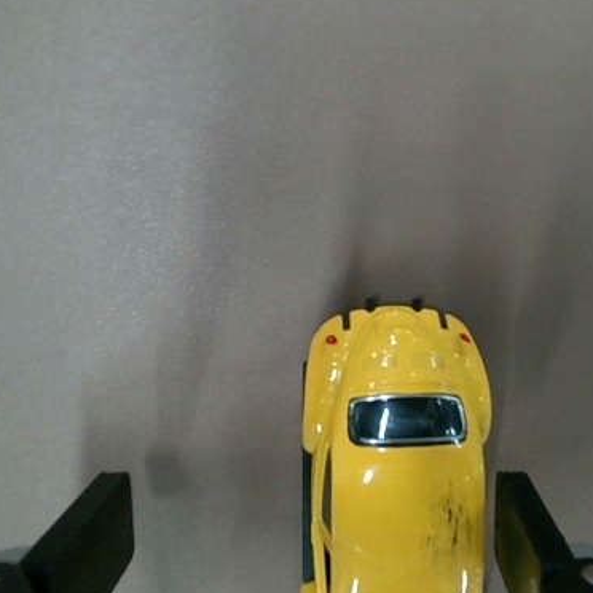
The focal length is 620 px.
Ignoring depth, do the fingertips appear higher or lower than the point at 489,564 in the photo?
In the photo, the fingertips appear higher than the point at 489,564.

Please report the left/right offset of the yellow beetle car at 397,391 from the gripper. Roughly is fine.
Best guess: 2 centimetres to the right.

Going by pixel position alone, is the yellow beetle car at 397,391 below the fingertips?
No.

